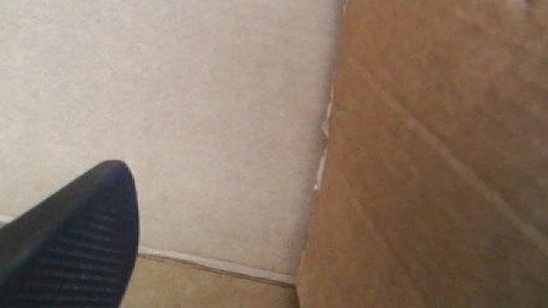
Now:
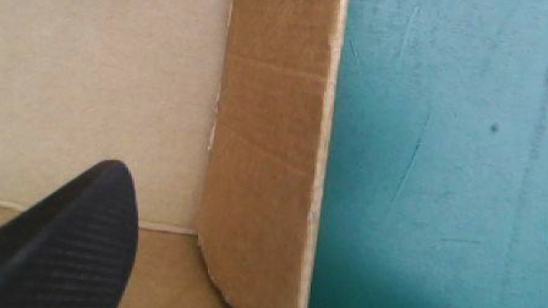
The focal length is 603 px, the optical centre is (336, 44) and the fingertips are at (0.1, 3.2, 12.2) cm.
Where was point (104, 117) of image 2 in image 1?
[146, 117]
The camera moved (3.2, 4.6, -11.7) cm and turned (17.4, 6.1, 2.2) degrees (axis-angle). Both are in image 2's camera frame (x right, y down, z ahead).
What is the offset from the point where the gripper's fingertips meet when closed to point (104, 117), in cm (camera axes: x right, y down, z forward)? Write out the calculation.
Match in image 1: (146, 117)
Lens distortion: small
With the camera's turn undone = (146, 117) rotated by (-17.4, -6.1, -2.2) degrees = (58, 334)
Parallax in y = 334 − 117 = 217 px
Pixels from centre = 334 − 44 = 290 px
Depth = (focal length × move down − pixels from centre × move ahead) ÷ parallax = (603 × 4.6 − 290 × (-11.7)) ÷ 217 = (2773.8 − (-3393)) ÷ 217 = 6166.8 ÷ 217 = 28.4 cm
Right of the camera = (x − centre x) × depth ÷ focal length = (104 − 336) × 28.4 ÷ 603 = -10.9 cm
Down from the camera = (y − centre y) × depth ÷ focal length = (117 − 44) × 28.4 ÷ 603 = 3.4 cm
From the fingertips = (right, down, depth) − fingertips = (-10.9, 3.4, 28.4) − (0.1, 3.2, 12.2) = (-11.0, 0.2, 16.2) cm
Would closing now pinch that exact spot? no
